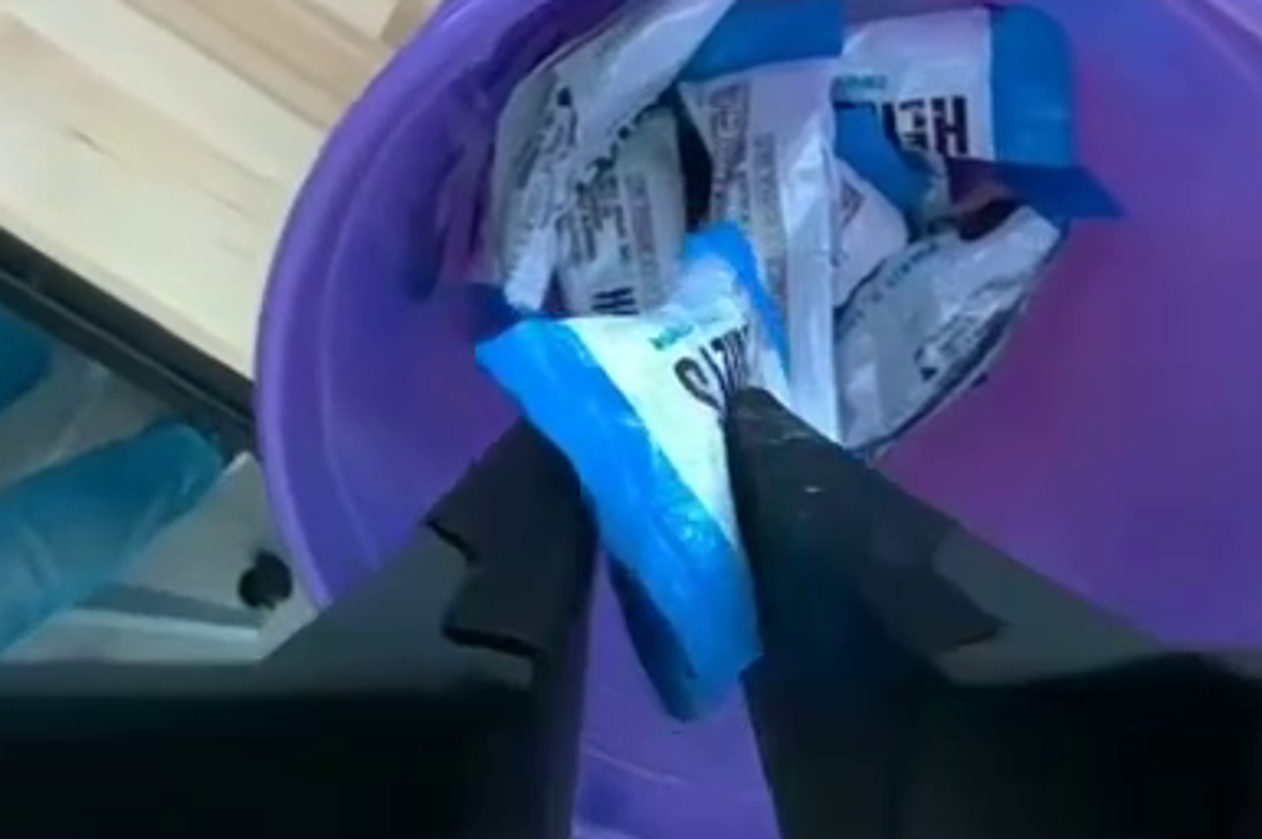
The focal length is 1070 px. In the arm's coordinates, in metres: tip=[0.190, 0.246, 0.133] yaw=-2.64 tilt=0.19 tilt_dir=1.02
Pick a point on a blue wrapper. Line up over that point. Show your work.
Blue wrapper: at (621, 385)
Where the gripper would land: (676, 454)
Gap right in the picture ≈ -0.004 m
Gap up in the picture ≈ 0.017 m
Picture right, in the arm's axes = (cos(yaw), sin(yaw)) = (cos(-2.64), sin(-2.64)) = (-0.877, -0.481)
Picture up, in the arm's axes = (-sin(yaw), cos(yaw)) = (0.481, -0.877)
Move = gap right * picture right + gap up * picture up = -0.004 * (-0.877, -0.481) + 0.017 * (0.481, -0.877) = (0.012, -0.013) m
Goal = tip + move = (0.190, 0.246) + (0.012, -0.013) = (0.202, 0.233) m
Length of the move = sqrt(0.012^2 + (-0.013)^2) = 0.018 m
Lined up to begin with (within 0.02 m)? 0.018 < 0.02, so yes
